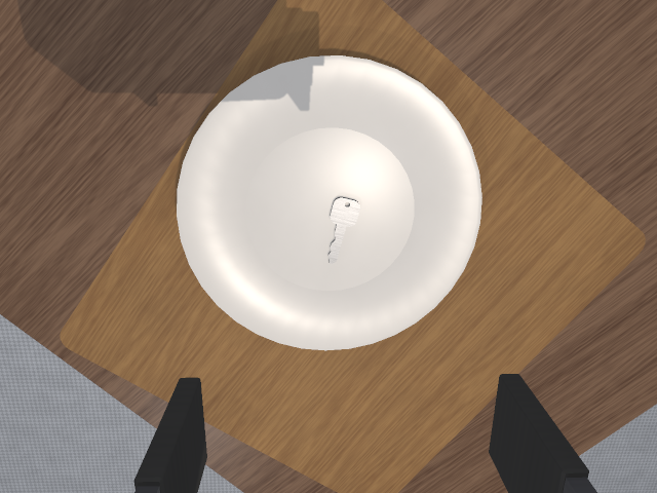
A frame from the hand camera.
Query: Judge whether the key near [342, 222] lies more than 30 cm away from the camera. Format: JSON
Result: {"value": true}
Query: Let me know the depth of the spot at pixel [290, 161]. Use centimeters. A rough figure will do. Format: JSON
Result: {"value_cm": 36}
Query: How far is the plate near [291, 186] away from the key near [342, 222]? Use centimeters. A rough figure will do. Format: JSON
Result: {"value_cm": 5}
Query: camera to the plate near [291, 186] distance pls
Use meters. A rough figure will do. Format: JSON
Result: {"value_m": 0.37}
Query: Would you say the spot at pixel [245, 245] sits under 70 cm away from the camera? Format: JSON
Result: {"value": true}
